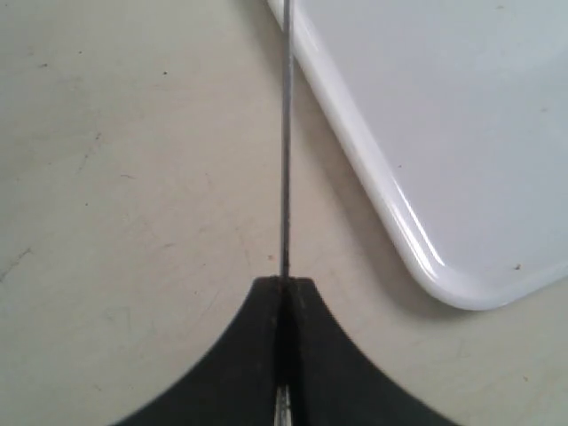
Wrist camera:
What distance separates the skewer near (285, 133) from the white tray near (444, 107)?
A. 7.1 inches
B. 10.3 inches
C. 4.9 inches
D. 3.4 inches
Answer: D. 3.4 inches
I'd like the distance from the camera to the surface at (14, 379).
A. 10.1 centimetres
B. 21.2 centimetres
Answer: B. 21.2 centimetres
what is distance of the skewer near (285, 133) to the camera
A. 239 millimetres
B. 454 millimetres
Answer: A. 239 millimetres
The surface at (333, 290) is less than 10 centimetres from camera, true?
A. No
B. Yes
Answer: A. No
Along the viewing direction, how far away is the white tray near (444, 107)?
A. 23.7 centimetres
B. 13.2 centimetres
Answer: A. 23.7 centimetres
